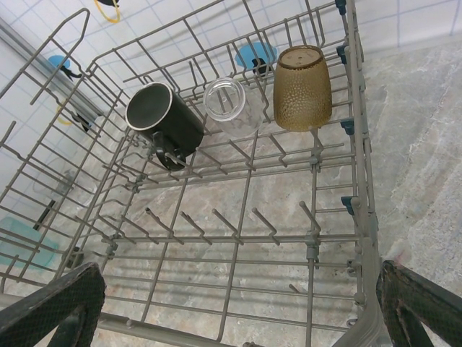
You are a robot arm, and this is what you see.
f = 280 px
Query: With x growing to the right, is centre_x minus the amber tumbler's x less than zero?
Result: yes
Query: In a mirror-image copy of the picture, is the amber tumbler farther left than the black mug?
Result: yes
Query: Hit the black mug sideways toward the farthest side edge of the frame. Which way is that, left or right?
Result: right
